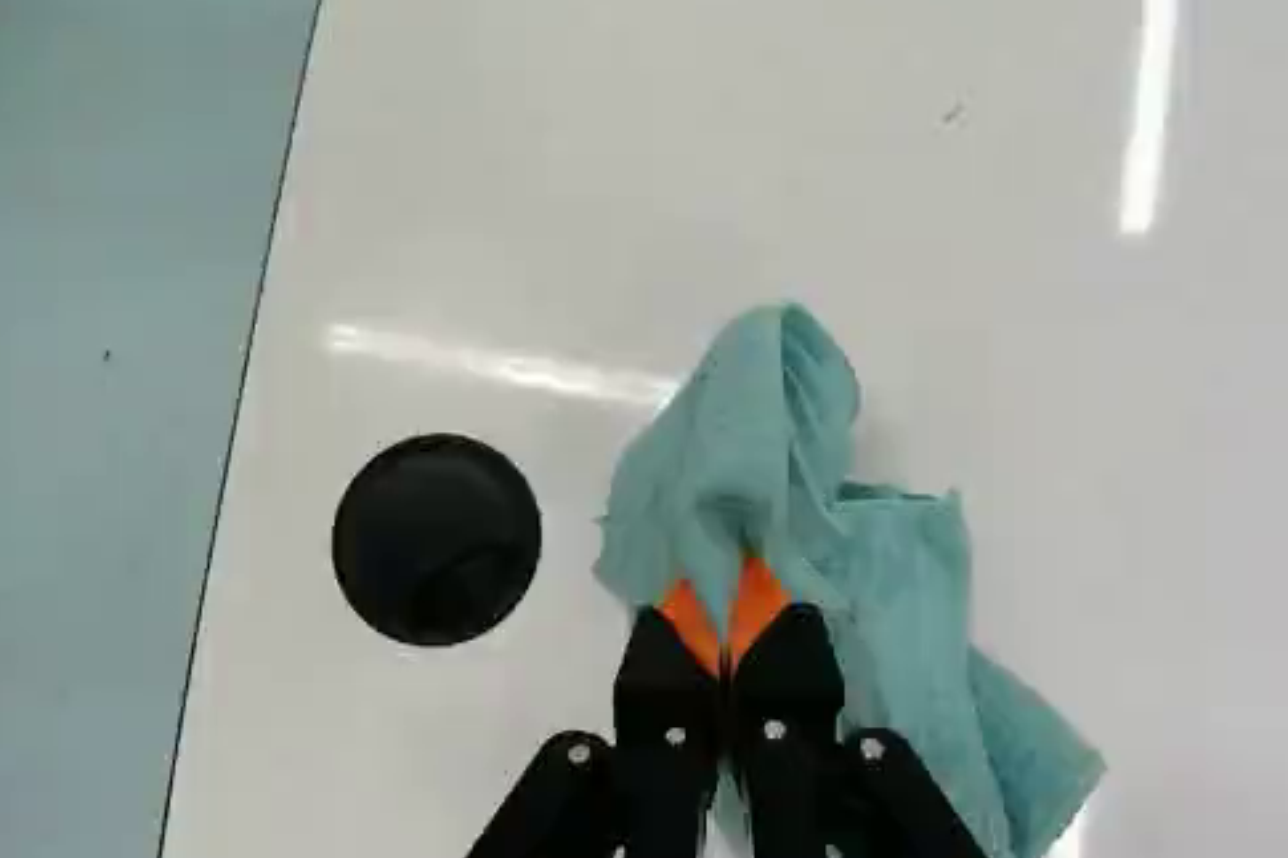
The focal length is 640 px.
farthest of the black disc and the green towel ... black disc
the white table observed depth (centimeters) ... 28.0
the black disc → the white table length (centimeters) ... 21.9
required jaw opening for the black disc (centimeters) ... 8.5
